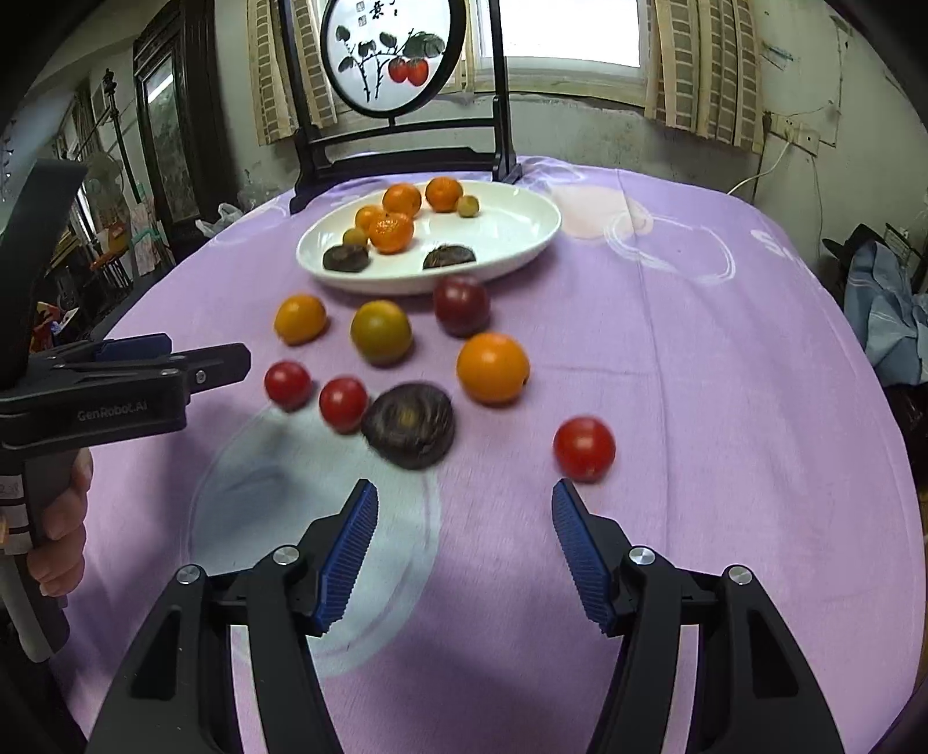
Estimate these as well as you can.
Which would be the incorrect pick if the instruction was 'take the one on the right in this view', the dark red tomato at <584, 443> or the dark wrinkled fruit at <407, 425>? -> The dark wrinkled fruit.
If the gripper were lined up over the dark wrinkled fruit at <407, 425> but meant to reach the dark red tomato at <584, 443>, which way should it shift in the image, left or right? -> Right.
